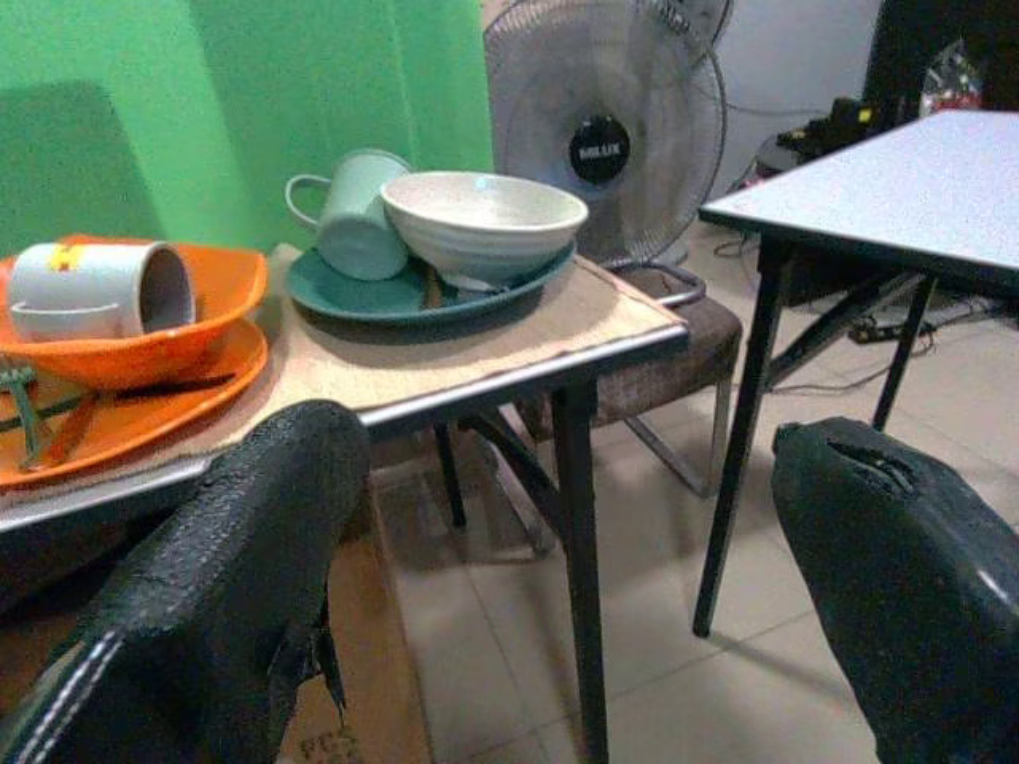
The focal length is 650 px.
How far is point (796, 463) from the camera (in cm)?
9.3
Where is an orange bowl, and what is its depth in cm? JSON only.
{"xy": [144, 343], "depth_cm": 33.0}
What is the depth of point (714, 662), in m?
0.892
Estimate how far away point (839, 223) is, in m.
0.599
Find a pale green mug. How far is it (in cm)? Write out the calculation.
Location: (354, 215)
Edge pixels: (347, 155), (347, 276)
Apparent size = 276 − 155 = 121 px
Actual size ≈ 9.1 cm
Depth = focal length × actual size / apparent size = 650 × 9.1 / 121 = 48.9 cm
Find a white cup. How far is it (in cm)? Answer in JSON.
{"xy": [99, 287], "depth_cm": 35.6}
